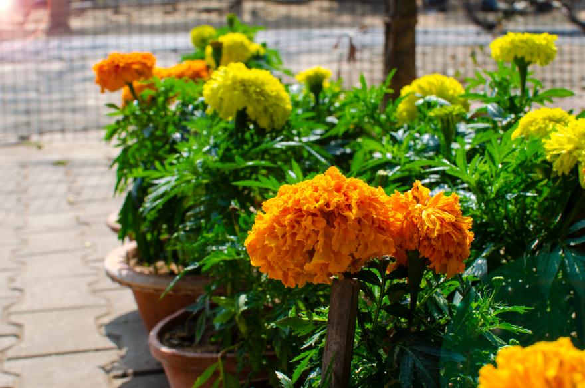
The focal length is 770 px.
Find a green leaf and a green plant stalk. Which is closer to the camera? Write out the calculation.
Green leaf: at (548, 268), depth: about 58.7 cm
Green plant stalk: at (381, 295), depth: about 49.6 cm
Depths: 49.6 < 58.7
Closer: green plant stalk
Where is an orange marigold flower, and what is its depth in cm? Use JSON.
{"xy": [321, 229], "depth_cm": 46.6}
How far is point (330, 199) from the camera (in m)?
0.470
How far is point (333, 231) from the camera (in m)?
0.467
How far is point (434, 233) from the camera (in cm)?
46.4
